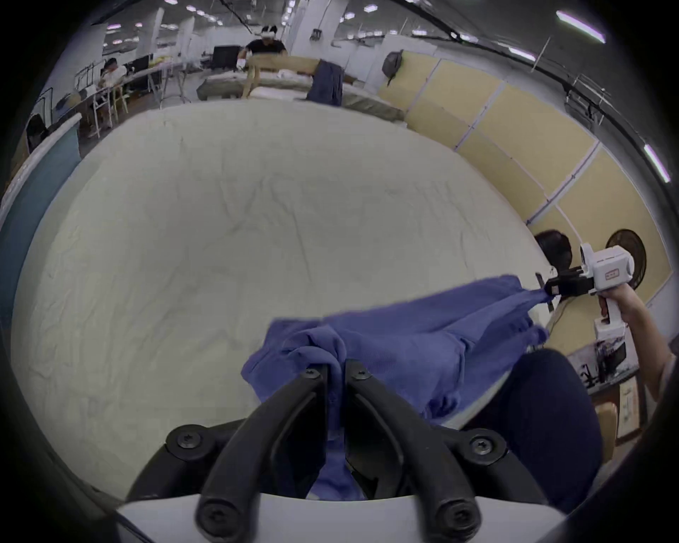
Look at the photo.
How far from the camera would you say the point at (357,198) is?
Answer: Around 0.353 meters.
Ranking the point at (411,145) and the point at (407,249) by distance from the camera, which comes out farther?
Answer: The point at (411,145).
Find the distance between the point at (474,164) and the point at (411,145).
Answer: Around 1.144 meters.
How far is the point at (463,257) located from the point at (357,198)?
Answer: Around 0.248 meters.
What's the camera's distance to the point at (463,257)?
Answer: Around 0.367 meters.
What distance separates the point at (381,243) from the camera?
Answer: Around 0.305 meters.
